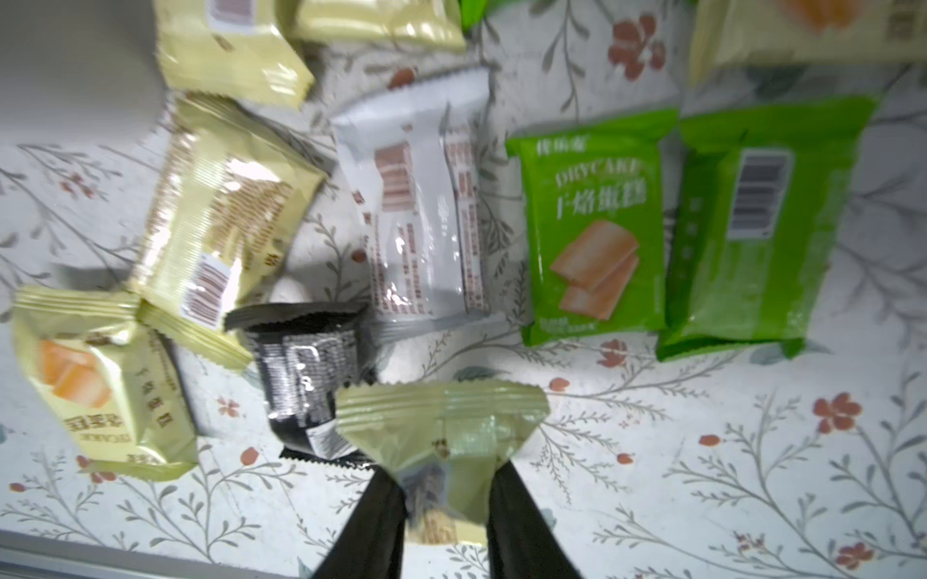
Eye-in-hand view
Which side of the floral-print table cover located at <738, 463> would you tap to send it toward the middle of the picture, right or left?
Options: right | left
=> right
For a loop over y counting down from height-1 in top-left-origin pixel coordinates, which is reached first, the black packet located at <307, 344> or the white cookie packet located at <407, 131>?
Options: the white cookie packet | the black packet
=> the black packet
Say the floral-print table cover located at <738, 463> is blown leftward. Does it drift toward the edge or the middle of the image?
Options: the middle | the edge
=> the middle
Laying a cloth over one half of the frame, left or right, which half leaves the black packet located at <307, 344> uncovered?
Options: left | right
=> right
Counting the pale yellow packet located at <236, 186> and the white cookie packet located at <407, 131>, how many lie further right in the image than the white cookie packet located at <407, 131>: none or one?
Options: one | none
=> none
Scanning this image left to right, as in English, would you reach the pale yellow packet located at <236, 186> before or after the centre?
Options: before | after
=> before
